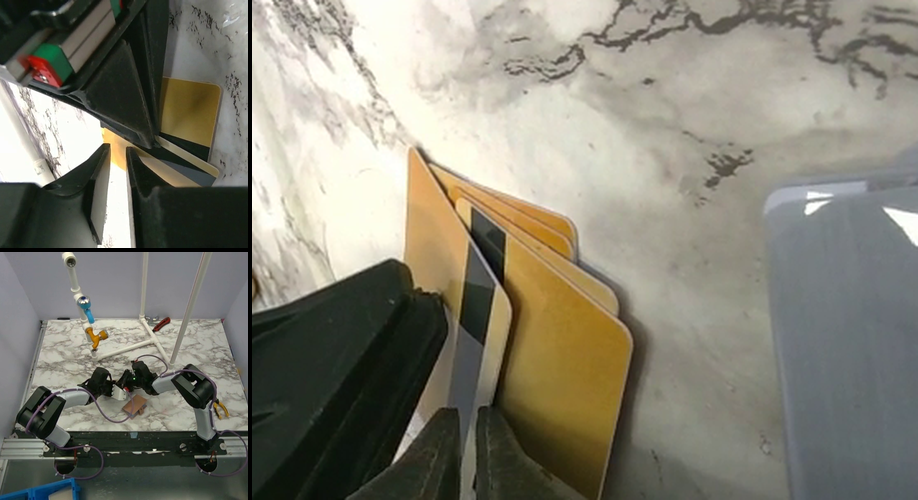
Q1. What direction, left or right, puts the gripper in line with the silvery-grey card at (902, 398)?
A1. right

